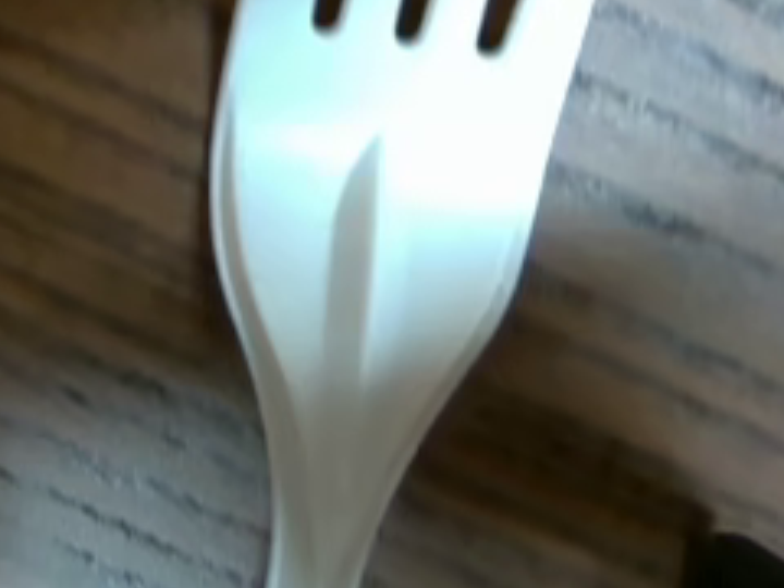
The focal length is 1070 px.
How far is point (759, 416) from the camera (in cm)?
9.4
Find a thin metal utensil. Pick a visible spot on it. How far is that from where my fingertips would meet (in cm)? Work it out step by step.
Where the fingertips would meet: pixel (246, 568), depth ≈ 9.5 cm
Thin metal utensil: pixel (380, 135), depth ≈ 8.7 cm
Forward = object depth - fingertip depth = 8.7 - 9.5 = -0.8 cm
Right of the fingertips ≈ 1.1 cm
Down from the fingertips ≈ -3.8 cm
Straight-line distance = √(forward² + right² + down²) = √((-0.8)² + 1.1² + (-3.8)²) = 4.0 cm
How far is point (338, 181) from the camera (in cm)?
8.8
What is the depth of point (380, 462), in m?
0.095
